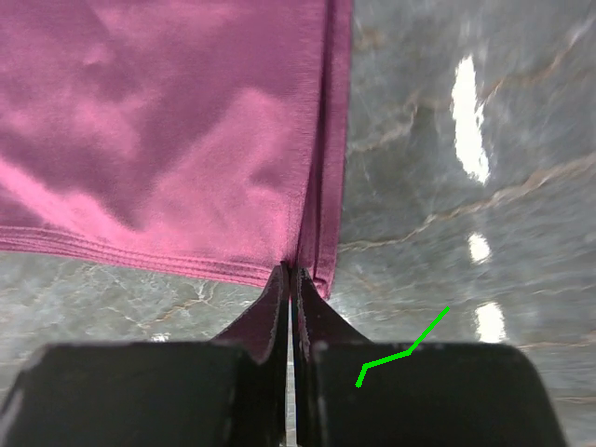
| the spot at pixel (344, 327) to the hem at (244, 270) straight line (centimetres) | 8.7 |
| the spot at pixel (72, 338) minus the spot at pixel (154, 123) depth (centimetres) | 9.0 |
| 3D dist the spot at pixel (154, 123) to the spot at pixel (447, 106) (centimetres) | 11.1 |
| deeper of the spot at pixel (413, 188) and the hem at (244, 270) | hem at (244, 270) |
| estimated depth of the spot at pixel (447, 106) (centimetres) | 11.9 |
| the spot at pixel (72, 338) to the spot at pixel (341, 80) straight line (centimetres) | 23.4 |
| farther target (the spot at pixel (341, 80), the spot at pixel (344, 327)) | spot at pixel (341, 80) |
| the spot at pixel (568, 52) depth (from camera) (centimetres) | 10.5 |
